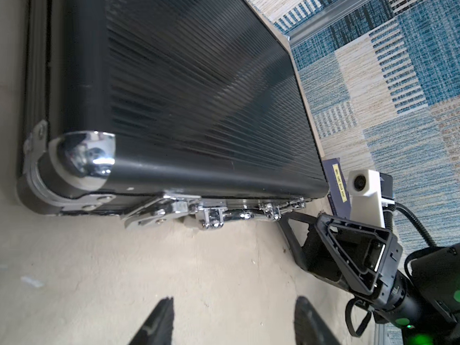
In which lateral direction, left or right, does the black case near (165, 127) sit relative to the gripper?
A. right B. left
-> B
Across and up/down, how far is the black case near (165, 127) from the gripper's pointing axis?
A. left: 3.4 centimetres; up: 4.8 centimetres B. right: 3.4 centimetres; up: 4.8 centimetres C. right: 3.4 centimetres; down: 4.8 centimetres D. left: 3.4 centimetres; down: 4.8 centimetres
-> A
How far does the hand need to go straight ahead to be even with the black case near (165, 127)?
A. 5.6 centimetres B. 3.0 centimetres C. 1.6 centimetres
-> A
